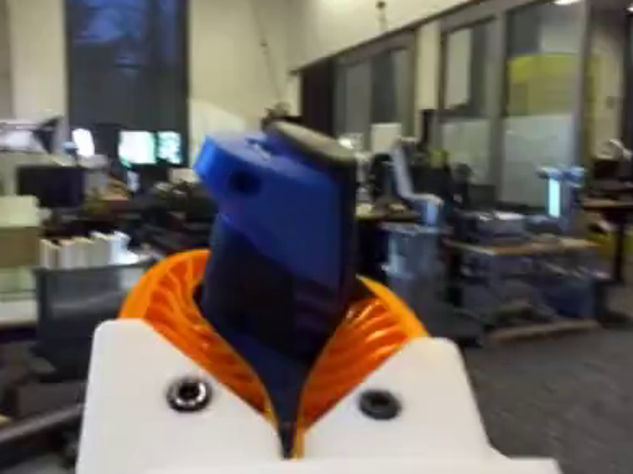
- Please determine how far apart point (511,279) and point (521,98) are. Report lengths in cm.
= 186
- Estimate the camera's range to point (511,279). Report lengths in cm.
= 479
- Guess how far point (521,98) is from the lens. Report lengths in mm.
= 5637
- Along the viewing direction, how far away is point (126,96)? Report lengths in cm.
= 616
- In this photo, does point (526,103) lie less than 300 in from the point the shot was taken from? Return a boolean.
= True
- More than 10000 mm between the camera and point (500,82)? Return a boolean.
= False
